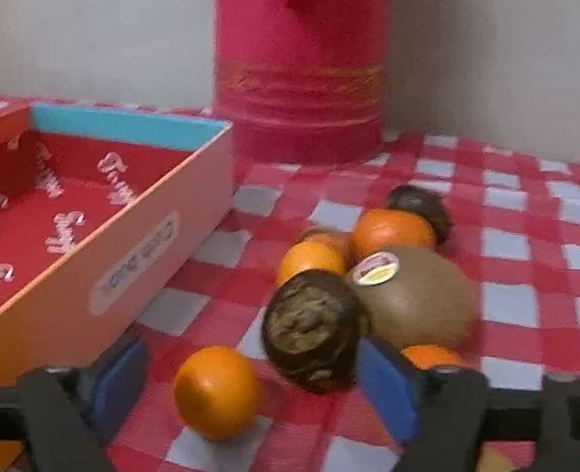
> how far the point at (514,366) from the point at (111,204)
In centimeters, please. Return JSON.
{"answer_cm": 26.2}
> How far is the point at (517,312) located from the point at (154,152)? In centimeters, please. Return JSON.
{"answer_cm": 24.2}
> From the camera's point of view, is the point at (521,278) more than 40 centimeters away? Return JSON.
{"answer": false}
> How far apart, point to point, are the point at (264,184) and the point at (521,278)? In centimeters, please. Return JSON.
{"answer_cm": 18.7}
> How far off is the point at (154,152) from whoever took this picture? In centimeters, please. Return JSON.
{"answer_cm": 33.9}
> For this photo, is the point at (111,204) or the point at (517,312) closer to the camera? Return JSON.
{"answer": "point at (517,312)"}
